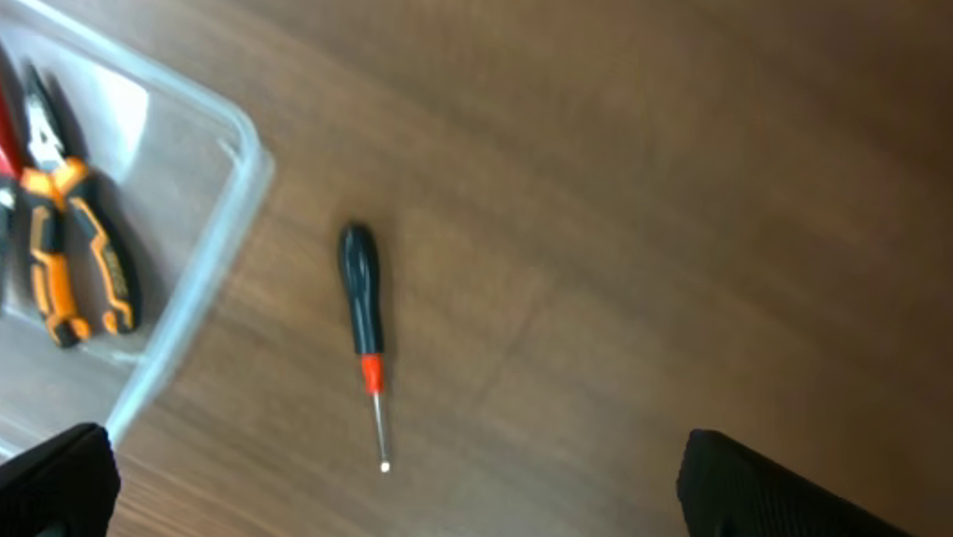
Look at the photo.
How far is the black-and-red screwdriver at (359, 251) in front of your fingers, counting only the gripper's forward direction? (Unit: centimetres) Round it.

Roughly 23 cm

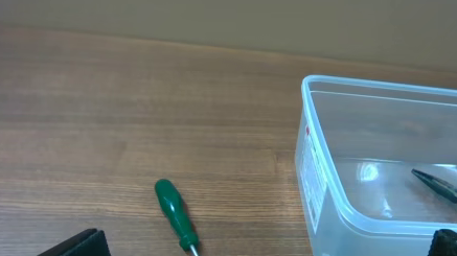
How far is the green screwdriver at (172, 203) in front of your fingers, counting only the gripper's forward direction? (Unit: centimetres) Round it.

Roughly 16 cm

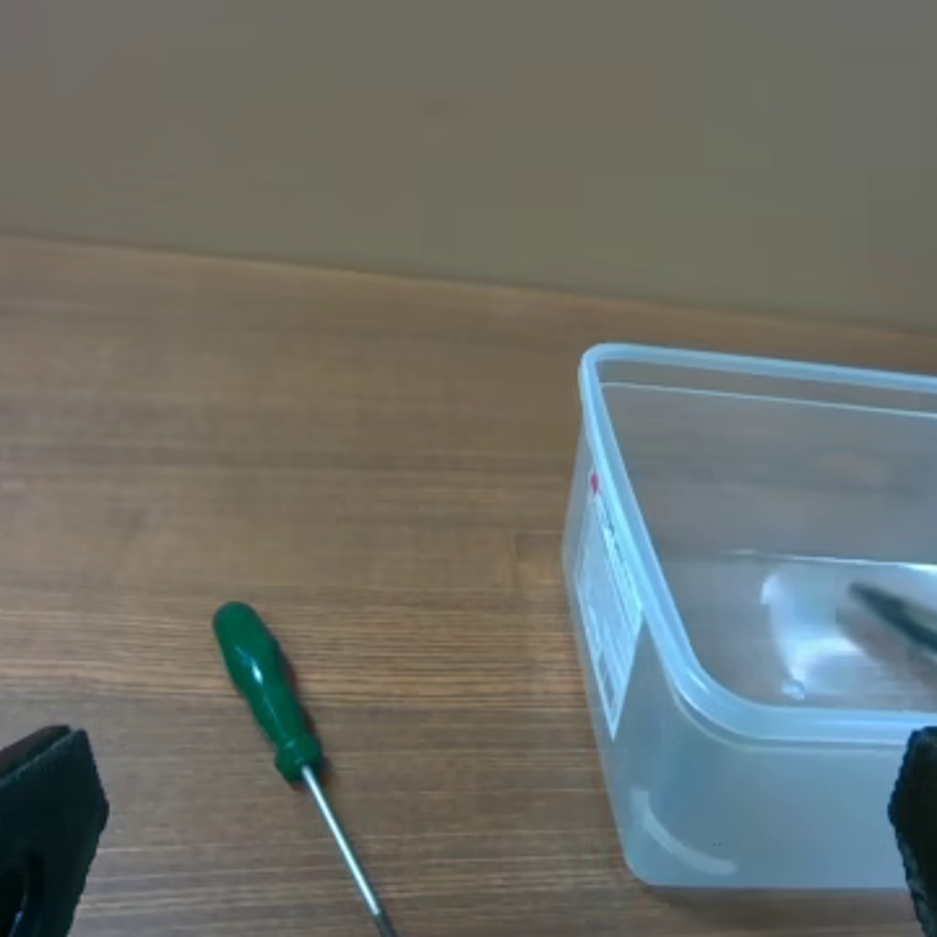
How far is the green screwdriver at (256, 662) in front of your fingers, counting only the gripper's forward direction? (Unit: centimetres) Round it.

Roughly 16 cm

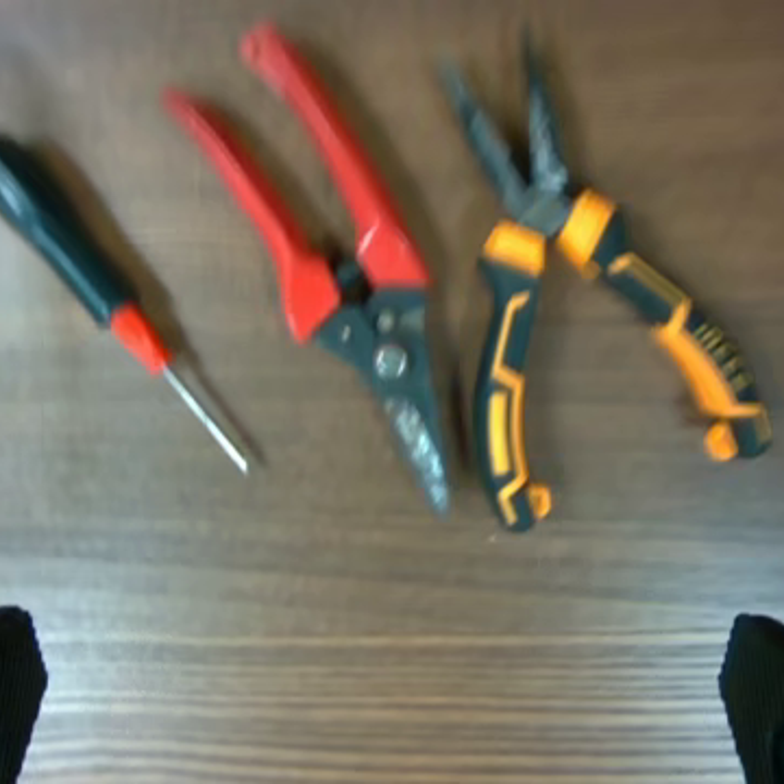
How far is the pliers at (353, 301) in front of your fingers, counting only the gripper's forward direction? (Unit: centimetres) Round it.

Roughly 16 cm

